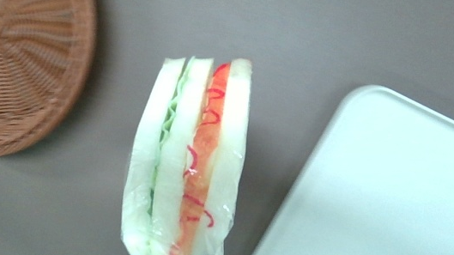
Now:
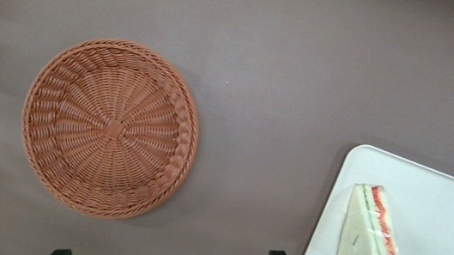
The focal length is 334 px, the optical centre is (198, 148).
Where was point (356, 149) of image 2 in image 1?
[365, 95]
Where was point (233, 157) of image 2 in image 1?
hidden
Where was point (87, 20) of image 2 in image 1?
out of view
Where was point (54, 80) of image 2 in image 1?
out of view
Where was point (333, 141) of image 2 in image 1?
[326, 76]
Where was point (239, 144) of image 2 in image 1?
hidden
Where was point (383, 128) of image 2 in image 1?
[417, 62]
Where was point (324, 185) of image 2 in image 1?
[302, 149]
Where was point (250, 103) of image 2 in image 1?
[195, 1]
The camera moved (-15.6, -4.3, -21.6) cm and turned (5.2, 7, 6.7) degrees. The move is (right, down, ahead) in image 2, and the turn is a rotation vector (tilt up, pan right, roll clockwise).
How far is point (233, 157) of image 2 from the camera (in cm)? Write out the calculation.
In image 1: hidden, so can't triangulate
Estimated depth ~ 59.5 cm
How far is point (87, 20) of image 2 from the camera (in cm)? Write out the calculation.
In image 1: out of view, so can't triangulate
Estimated depth ~ 58.2 cm
